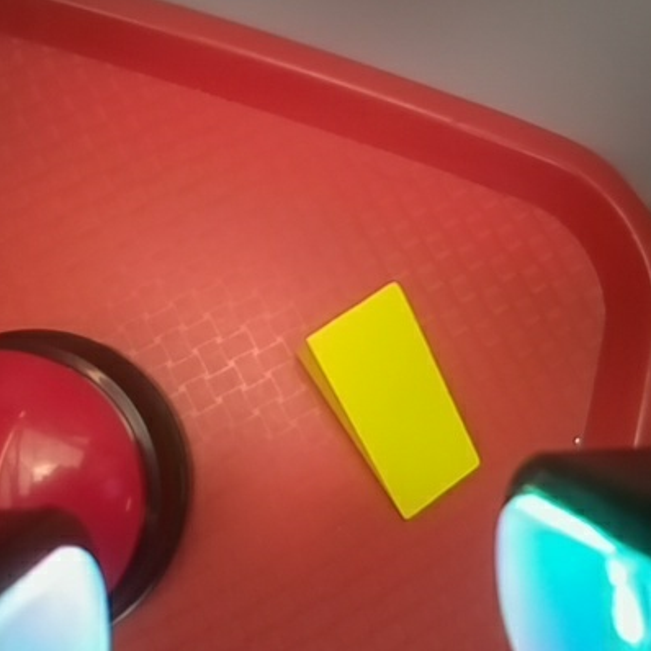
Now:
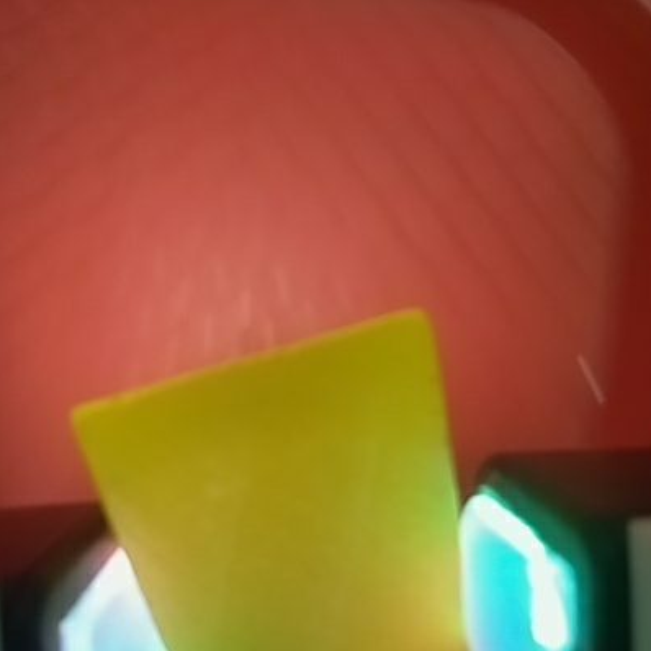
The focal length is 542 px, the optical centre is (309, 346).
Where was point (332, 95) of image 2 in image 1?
[439, 256]
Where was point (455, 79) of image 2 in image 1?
[513, 255]
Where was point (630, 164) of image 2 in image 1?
[614, 321]
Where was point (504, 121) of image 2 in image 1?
[540, 285]
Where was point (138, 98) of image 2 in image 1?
[319, 241]
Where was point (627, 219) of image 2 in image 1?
[609, 355]
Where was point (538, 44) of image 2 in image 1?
[566, 239]
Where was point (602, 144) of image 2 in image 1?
[598, 306]
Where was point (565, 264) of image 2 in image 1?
[569, 378]
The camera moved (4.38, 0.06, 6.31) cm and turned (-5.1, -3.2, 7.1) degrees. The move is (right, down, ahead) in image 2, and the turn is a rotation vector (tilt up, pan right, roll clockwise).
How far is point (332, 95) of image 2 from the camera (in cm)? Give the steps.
Same point in image 1: (439, 256)
Lens distortion: small
Corrected for the turn = (439, 256) rotated by (5.1, 3.2, -7.1) degrees = (459, 186)
Shift in x = 459 − 332 = 127 px
Pixels from centre = 459 − 309 = 150 px
Depth = (focal length × move right − pixels from centre × move ahead) / shift = (542 × 4.38 − 150 × 6.31) / 127 = (2373.96 − 946.5) / 127 = 1427.46 / 127 = 11.2 cm
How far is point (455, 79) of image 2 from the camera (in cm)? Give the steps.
Same point in image 1: (513, 255)
Lens distortion: too large to triangulate
Depth by eye ≈ 11.4 cm
